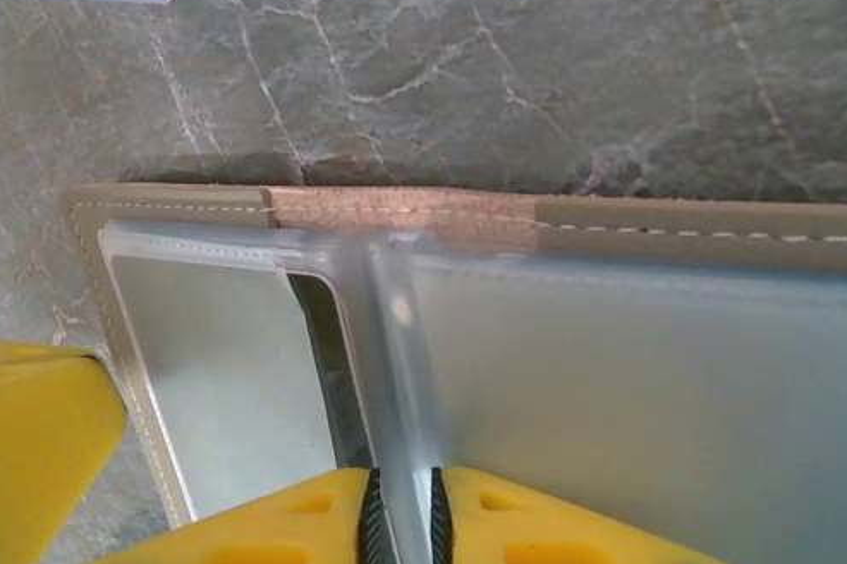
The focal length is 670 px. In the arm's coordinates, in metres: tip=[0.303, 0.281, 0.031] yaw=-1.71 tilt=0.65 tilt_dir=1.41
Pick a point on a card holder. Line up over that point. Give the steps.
Card holder: pixel (706, 219)
Where the gripper would land: (423, 479)
Error right in the image ≈ 0.029 m
Error up in the image ≈ 0.045 m
Image right, in the arm's axes = (cos(yaw), sin(yaw)) = (cos(-1.71), sin(-1.71)) = (-0.139, -0.990)
Image up, in the arm's axes = (-sin(yaw), cos(yaw)) = (0.990, -0.139)
Move = error right * image right + error up * image up = 0.029 * (-0.139, -0.990) + 0.045 * (0.990, -0.139) = (0.041, -0.035) m
Goal = tip + move = (0.303, 0.281) + (0.041, -0.035) = (0.344, 0.246) m
Length of the move = sqrt(0.041^2 + (-0.035)^2) = 0.054 m
Lined up before moving (within 0.02 m)? 0.054 >= 0.02, so no
